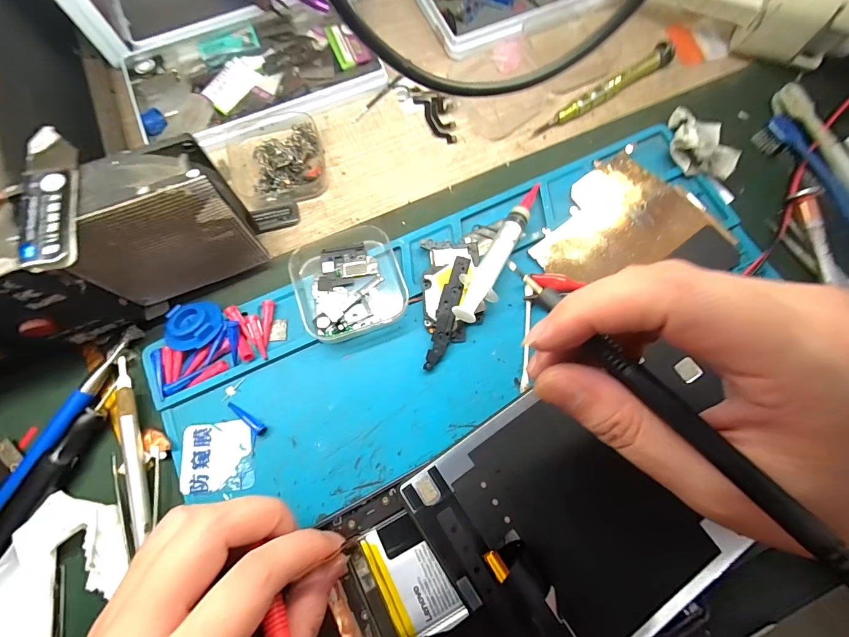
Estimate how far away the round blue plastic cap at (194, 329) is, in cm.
22.3
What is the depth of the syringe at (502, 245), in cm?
23.4
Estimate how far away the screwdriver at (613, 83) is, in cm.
27.8
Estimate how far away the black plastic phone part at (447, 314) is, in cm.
22.7
